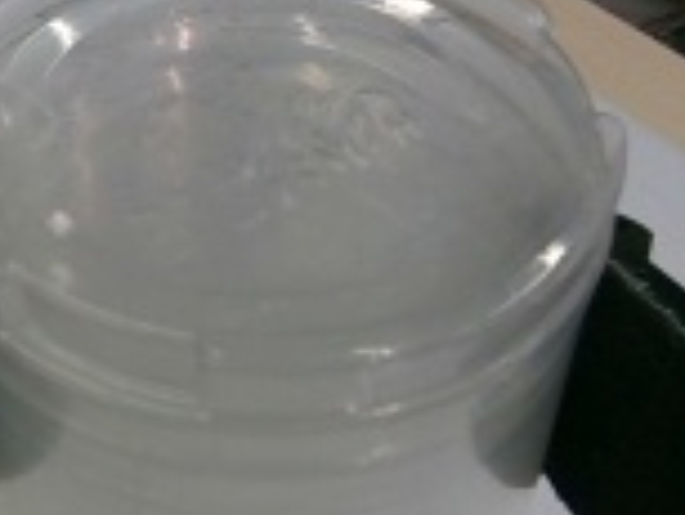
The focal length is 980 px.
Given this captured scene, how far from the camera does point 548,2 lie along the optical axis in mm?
459

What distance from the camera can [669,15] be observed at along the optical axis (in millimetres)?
1693

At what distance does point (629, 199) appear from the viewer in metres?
0.34

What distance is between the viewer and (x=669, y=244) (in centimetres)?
33.1
